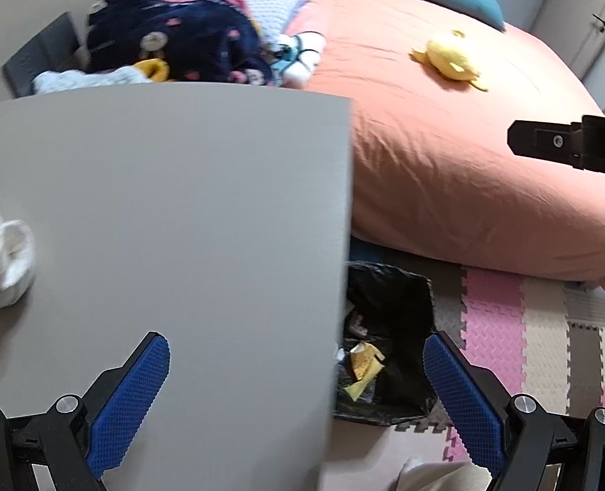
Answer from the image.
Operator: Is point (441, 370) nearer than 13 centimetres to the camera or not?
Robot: Yes
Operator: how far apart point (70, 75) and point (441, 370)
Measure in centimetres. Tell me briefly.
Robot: The direct distance between point (70, 75) and point (441, 370) works out to 58.4 centimetres.
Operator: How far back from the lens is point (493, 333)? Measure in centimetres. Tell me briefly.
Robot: Seen from the camera, point (493, 333) lies at a depth of 93.5 centimetres.
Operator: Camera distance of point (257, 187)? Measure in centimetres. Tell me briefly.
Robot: From the viewpoint of this photo, point (257, 187) is 21.7 centimetres away.
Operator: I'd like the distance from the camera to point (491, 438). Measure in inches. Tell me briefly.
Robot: Point (491, 438) lies at roughly 2.4 inches from the camera.
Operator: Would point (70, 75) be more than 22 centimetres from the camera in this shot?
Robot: Yes
